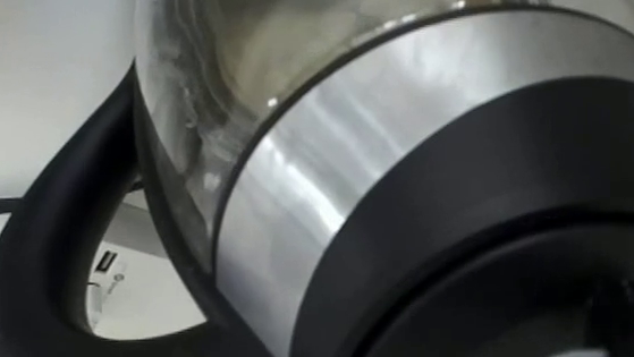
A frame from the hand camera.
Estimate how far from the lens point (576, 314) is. Roughly 16.1 cm
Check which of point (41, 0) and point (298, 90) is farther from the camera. Point (41, 0)
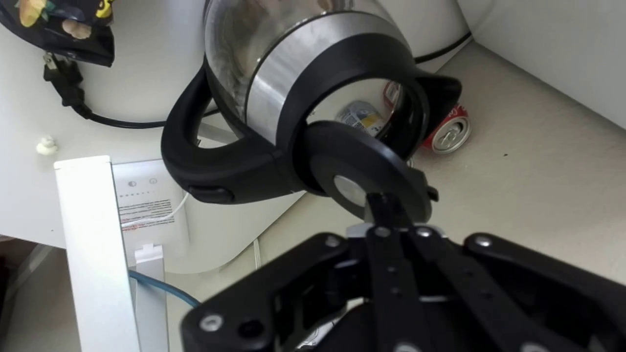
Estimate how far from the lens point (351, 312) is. Roughly 9.2 cm
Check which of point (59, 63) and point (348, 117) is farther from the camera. Point (348, 117)
